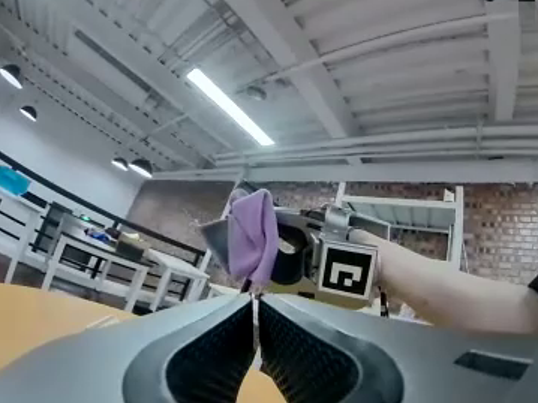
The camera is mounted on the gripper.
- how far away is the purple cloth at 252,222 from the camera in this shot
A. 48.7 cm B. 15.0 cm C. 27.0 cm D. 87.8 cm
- C. 27.0 cm
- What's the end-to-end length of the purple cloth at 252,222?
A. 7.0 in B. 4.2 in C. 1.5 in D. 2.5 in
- B. 4.2 in
